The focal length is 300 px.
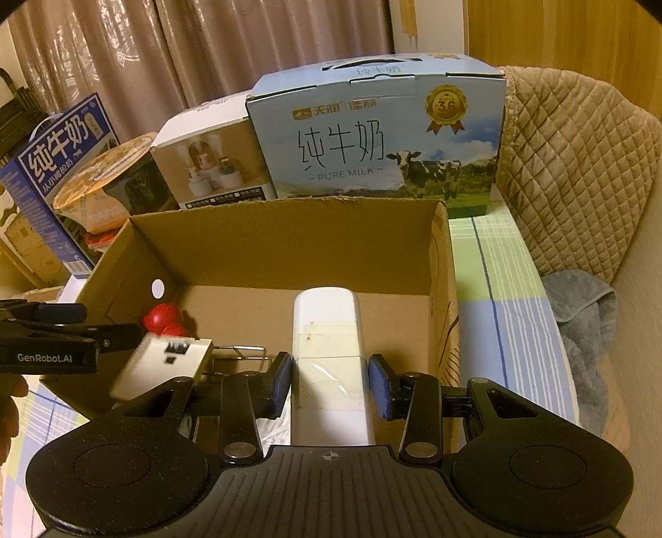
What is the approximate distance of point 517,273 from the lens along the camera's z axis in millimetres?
322

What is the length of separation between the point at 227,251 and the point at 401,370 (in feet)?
0.709

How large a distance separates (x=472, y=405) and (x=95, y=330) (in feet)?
0.660

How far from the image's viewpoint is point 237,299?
366mm

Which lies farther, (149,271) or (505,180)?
(505,180)

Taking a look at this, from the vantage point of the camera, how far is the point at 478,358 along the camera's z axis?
0.897 feet

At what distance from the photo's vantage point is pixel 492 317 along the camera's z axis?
0.970 ft

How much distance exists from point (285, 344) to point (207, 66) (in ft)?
4.111

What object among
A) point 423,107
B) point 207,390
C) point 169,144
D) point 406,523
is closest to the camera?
point 406,523

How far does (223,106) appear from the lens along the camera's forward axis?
0.310 m

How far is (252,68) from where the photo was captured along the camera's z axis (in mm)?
1045

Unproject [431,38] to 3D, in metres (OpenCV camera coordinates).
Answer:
(0.206, -0.504, 0.454)

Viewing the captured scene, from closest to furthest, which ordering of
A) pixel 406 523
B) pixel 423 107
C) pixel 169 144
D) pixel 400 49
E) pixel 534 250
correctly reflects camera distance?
pixel 406 523 → pixel 423 107 → pixel 169 144 → pixel 534 250 → pixel 400 49

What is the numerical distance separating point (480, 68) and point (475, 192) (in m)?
0.161

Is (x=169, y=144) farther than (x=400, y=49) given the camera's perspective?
No

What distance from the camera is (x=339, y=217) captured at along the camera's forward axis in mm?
255

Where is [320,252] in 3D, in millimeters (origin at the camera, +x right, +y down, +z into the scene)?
(-9, -33, 297)

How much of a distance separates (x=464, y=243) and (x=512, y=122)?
202mm

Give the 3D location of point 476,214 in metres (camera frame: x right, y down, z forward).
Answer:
(0.200, -0.099, 0.386)

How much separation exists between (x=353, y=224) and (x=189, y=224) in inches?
6.62

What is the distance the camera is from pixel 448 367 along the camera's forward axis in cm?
15.1

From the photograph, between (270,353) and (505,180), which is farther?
(505,180)

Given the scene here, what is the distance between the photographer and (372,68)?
265 mm
